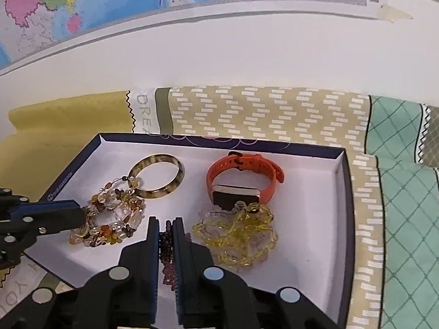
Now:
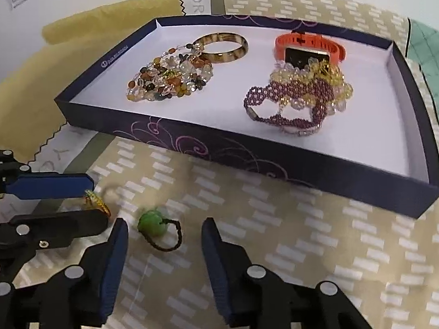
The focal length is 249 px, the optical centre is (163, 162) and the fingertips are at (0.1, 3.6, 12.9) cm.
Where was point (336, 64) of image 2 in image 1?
[269, 198]
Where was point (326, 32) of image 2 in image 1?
[266, 148]
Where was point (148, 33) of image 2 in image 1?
[93, 150]
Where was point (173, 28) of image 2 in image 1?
[116, 144]
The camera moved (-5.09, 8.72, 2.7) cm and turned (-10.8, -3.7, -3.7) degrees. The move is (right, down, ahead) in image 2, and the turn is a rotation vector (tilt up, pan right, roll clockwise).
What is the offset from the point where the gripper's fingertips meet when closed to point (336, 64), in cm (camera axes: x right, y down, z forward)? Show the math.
Same point in image 1: (269, 198)
Lens distortion: too large to triangulate
Depth by eye ≈ 17.2 cm
Right of the camera ≈ 15.7 cm
Down from the camera ≈ -8.9 cm
From the fingertips = (right, down, depth) - fingertips = (15.7, -8.9, 17.2) - (0.1, 3.6, 12.9) = (15.6, -12.5, 4.3) cm
Between the fingers? no
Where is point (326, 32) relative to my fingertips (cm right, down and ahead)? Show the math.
Same point in image 1: (266, 148)
Lens distortion: too large to triangulate
Depth by eye ≈ 19.1 cm
Right of the camera ≈ 17.0 cm
Down from the camera ≈ -13.6 cm
From the fingertips = (right, down, depth) - fingertips = (17.0, -13.6, 19.1) - (0.1, 3.6, 12.9) = (16.9, -17.2, 6.2) cm
Between the fingers? no
